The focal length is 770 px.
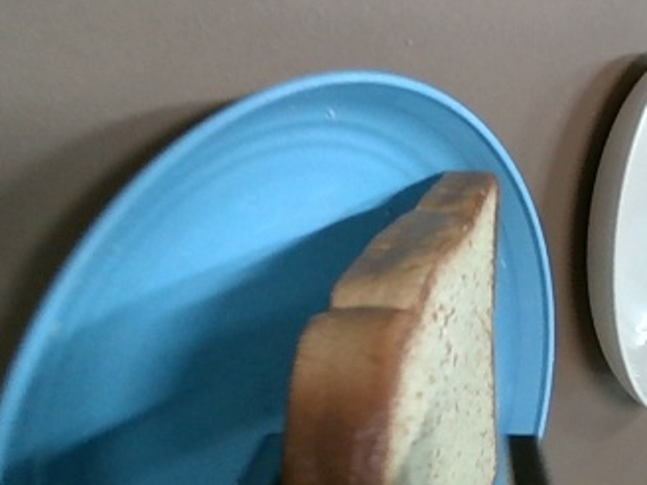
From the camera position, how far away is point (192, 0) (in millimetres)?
201

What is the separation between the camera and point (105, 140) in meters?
0.192

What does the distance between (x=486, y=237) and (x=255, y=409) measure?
0.081m

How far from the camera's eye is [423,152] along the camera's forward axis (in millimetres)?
248

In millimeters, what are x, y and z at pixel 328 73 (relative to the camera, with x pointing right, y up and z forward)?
(2, 46, 210)

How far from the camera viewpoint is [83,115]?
18.7 centimetres

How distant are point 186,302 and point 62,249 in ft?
0.106

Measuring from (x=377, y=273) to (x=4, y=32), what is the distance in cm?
9.5

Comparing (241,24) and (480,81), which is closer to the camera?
(241,24)

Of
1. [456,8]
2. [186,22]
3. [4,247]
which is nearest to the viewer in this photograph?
[4,247]

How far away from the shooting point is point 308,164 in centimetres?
22.3

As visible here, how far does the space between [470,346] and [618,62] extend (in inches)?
9.15

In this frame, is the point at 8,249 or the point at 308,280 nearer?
the point at 8,249

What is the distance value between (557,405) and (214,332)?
206 millimetres

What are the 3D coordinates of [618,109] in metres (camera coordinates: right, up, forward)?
(0.147, 0.067, 0.363)

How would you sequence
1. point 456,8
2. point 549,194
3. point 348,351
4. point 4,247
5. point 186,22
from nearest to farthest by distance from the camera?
point 348,351
point 4,247
point 186,22
point 456,8
point 549,194

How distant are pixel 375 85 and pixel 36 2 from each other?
9.0 centimetres

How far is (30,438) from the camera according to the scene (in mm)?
178

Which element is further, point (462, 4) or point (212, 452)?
point (462, 4)

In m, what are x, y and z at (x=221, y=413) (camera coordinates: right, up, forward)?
(-0.026, -0.045, 0.216)

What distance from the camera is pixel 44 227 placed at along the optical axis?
18.6 centimetres

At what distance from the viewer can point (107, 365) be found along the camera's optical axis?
190mm

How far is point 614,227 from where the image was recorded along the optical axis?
0.318m
